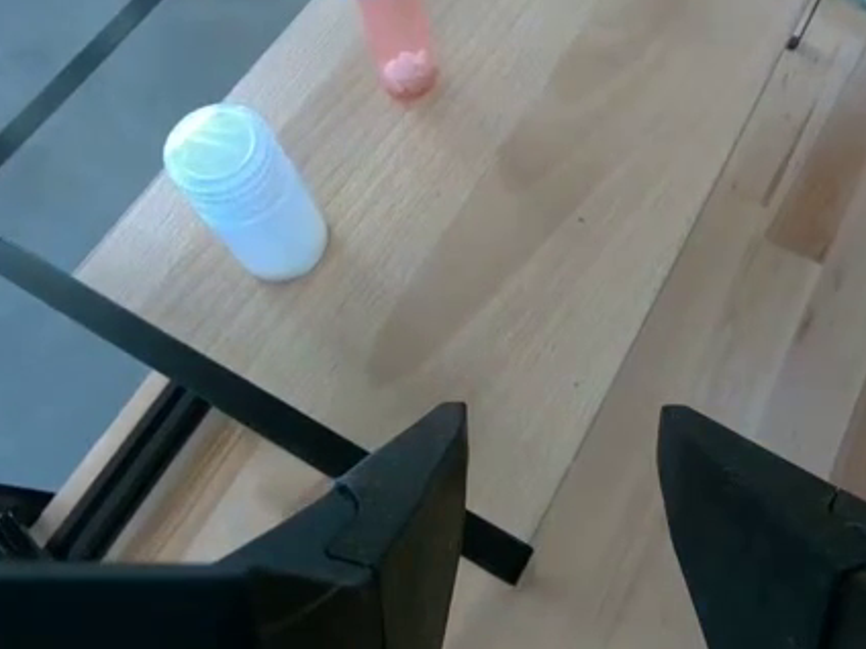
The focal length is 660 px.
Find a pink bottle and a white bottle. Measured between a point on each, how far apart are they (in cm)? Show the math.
Pink bottle: at (403, 43), depth ~ 24.9 cm
White bottle: at (231, 170), depth ~ 19.4 cm
Gap across the image ~ 7.3 cm
Depth gap = 24.9 - 19.4 = 5.5 cm
Straight-line distance = sqrt(gap across the image**2 + depth gap**2) = sqrt(7.3**2 + 5.5**2) = 9.1 cm
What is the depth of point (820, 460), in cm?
35.0
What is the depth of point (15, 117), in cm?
153.0
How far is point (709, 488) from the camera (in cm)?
8.6
